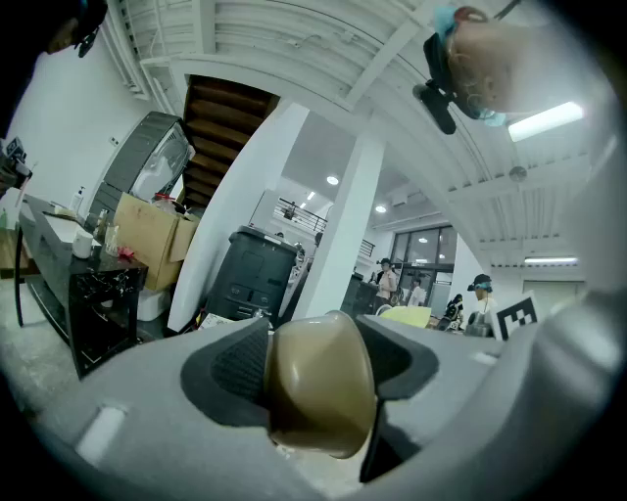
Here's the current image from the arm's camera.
lens-to-spot at pixel (313,195) distance: 6.53 m
lens-to-spot at pixel (307,229) distance: 6.70 m
lens-to-spot at pixel (402,206) distance: 6.01 m
lens-to-spot at pixel (347,145) distance: 4.22 m
